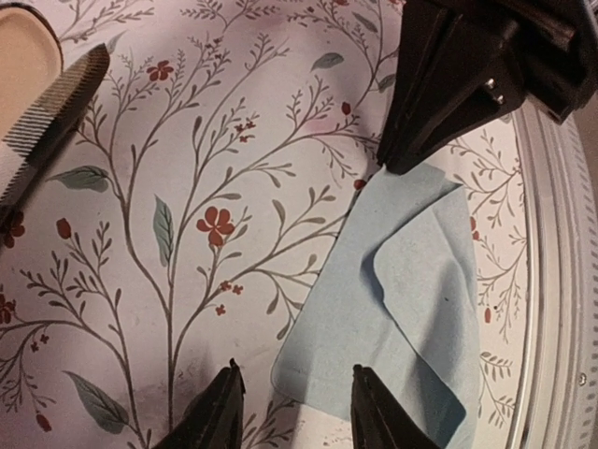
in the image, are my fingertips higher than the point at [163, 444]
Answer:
yes
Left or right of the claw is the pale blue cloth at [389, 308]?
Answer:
right
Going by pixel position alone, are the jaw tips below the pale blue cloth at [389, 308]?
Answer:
yes
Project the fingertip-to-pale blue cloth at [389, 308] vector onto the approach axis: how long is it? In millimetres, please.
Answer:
about 42 mm
